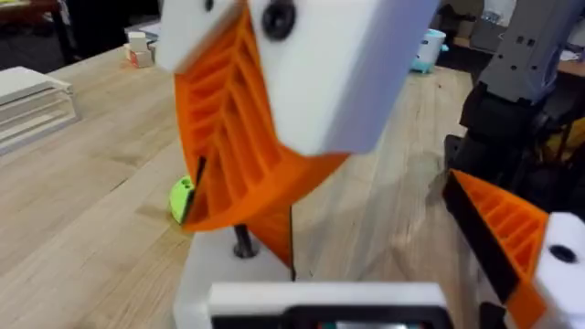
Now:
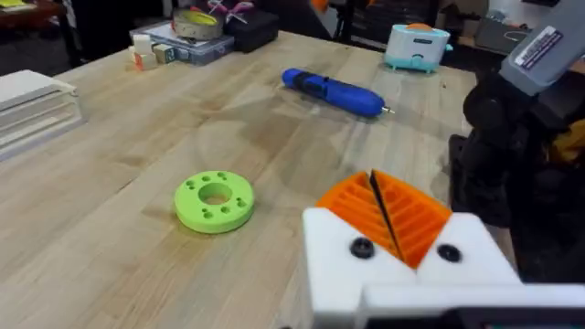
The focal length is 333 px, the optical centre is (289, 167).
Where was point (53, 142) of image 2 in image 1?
[46, 139]
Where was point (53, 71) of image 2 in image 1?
[46, 68]
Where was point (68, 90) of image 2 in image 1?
[62, 88]
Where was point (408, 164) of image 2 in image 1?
[403, 164]
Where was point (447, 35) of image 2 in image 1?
[443, 35]
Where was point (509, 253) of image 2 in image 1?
hidden
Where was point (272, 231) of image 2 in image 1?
hidden
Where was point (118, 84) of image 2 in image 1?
[113, 82]
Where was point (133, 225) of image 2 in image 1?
[128, 224]
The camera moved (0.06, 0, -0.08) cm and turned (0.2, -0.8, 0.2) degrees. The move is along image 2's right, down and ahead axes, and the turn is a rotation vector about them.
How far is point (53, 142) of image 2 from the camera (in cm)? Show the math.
In image 1: (46, 139)
Lens distortion: small
Without the rotation = (46, 139) rotated by (-0.2, 0.8, -0.2) degrees = (53, 141)
Disparity in y = 141 - 142 = -1 px, too small to triangulate
Depth ≈ 45.0 cm
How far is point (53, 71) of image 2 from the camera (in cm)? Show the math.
In image 1: (46, 68)
Lens distortion: small
Without the rotation = (46, 68) rotated by (-0.2, 0.8, -0.2) degrees = (53, 71)
Disparity in x = 53 - 53 = 0 px, too small to triangulate
Depth ≈ 252.4 cm
